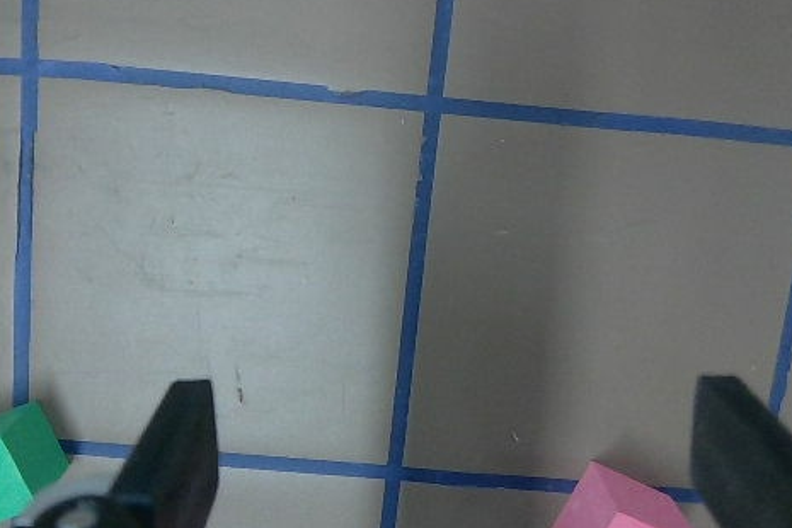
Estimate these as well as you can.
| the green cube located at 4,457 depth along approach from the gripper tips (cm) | 26 |
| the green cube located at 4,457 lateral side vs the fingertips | left |
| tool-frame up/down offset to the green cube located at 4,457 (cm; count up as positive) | -16 |
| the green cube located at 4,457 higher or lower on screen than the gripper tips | lower |
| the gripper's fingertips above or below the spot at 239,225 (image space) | below |
